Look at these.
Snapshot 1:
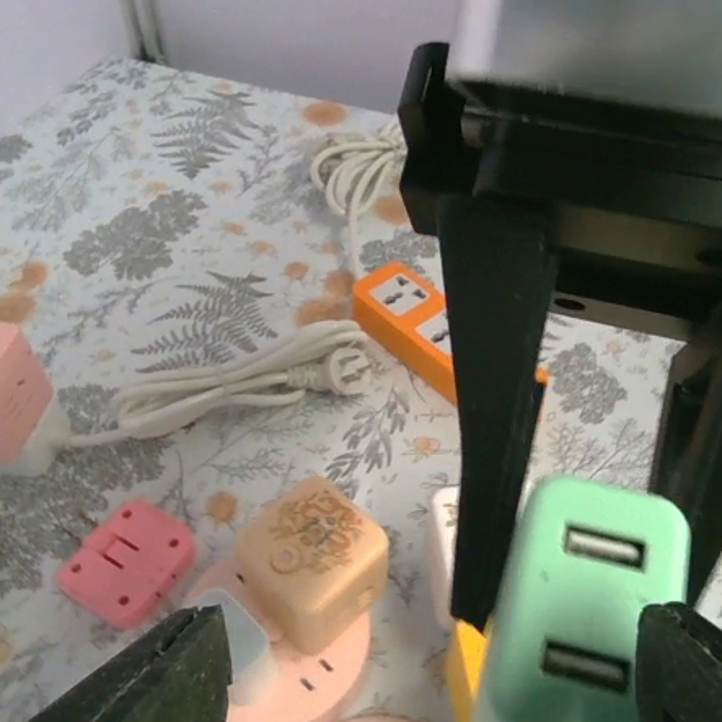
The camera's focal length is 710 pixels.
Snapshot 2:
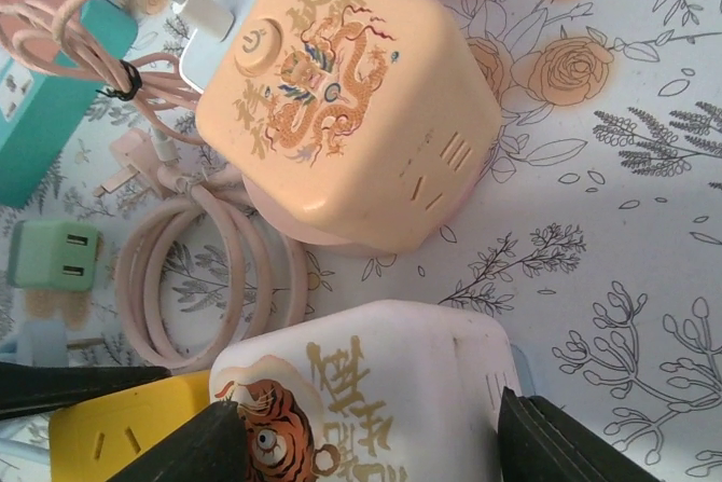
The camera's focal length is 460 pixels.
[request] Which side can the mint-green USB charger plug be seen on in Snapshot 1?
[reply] right
